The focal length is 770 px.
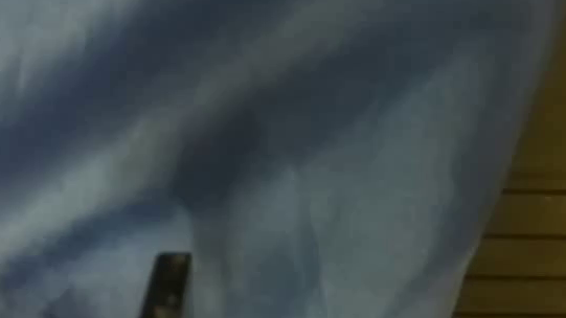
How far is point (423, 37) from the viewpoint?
147mm

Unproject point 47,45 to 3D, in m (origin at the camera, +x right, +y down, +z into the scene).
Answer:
(-0.048, -0.023, 0.155)

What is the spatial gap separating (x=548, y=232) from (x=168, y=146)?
5.53 inches

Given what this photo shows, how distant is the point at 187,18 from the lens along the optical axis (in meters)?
0.15

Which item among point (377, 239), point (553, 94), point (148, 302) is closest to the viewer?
point (148, 302)

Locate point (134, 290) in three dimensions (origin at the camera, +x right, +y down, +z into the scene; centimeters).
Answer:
(-3.7, 3.3, 18.7)

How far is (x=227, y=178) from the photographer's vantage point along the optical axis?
0.544ft

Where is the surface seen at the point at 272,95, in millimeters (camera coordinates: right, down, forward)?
(-2, -13, 156)

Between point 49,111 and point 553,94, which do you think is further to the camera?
point 553,94

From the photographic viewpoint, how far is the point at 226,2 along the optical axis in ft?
0.49

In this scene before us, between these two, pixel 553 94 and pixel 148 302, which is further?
pixel 553 94

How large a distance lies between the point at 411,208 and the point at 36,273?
9.4 centimetres

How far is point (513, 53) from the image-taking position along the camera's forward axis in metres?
0.15

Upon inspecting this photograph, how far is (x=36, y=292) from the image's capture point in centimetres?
19.3

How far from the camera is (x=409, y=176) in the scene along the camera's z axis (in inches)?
6.26

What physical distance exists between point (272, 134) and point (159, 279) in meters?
0.04

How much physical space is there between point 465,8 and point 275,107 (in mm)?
41

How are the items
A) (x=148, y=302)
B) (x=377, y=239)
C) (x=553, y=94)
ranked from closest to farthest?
(x=148, y=302), (x=377, y=239), (x=553, y=94)

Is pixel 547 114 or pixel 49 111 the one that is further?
pixel 547 114

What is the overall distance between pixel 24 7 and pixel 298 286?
3.29 inches

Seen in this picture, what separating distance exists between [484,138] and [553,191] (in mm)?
96

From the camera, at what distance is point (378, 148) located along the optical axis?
15.7 centimetres

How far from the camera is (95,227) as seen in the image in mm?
177
